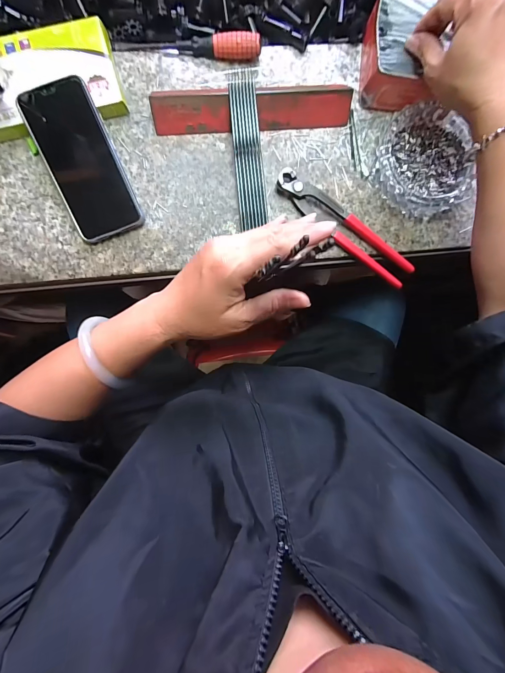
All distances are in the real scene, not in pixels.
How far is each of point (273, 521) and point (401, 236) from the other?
13.98 inches

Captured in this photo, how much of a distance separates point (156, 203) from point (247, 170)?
0.12m

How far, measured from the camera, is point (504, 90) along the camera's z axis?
9.73 inches

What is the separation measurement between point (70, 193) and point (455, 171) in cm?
45.4

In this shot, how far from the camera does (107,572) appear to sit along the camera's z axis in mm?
172

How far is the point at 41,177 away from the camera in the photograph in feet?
1.09

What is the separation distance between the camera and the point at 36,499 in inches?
8.15

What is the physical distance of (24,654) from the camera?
136 mm

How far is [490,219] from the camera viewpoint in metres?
0.27

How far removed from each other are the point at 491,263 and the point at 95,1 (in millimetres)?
501

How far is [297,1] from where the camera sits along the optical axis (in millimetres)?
334

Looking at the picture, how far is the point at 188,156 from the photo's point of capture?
34.4cm

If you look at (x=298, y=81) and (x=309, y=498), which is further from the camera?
(x=298, y=81)

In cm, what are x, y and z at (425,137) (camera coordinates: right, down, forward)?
(21.2, -24.3, 34.9)

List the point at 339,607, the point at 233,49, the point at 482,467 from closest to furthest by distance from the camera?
the point at 339,607, the point at 482,467, the point at 233,49

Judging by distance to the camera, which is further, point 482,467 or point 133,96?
point 133,96

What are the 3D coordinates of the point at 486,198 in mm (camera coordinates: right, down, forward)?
(225, -133, 276)

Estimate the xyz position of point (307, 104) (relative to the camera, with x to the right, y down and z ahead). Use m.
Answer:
(0.065, -0.273, 0.337)

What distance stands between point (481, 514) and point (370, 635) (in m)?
0.11

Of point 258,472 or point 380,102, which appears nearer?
point 258,472

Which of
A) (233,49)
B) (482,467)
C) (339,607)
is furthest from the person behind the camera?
(233,49)

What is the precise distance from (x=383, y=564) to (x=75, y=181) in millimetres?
442

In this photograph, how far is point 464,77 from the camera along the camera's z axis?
10.20 inches
